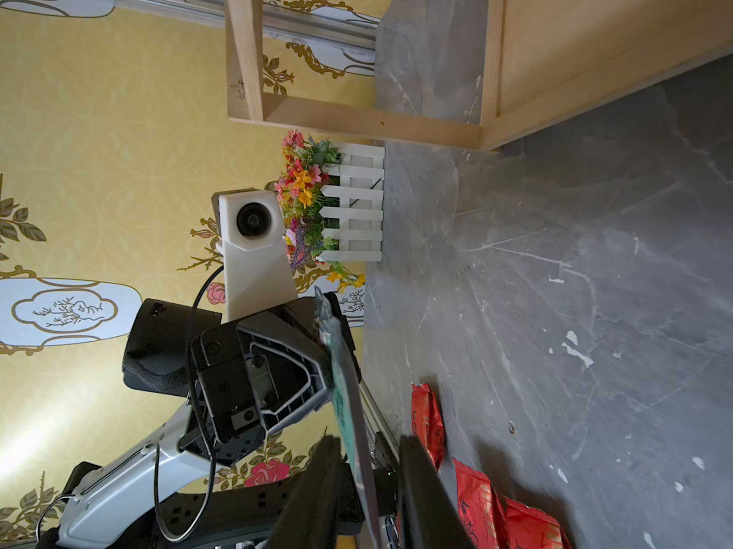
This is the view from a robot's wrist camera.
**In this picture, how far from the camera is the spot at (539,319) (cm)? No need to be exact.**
24 cm or so.

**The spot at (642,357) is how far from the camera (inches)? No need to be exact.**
It's about 7 in away.

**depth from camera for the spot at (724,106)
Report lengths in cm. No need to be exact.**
About 15 cm from the camera.

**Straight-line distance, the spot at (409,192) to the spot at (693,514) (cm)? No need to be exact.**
Estimated: 40 cm.

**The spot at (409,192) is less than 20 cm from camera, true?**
no

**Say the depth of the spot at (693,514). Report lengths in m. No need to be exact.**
It's about 0.16 m away.

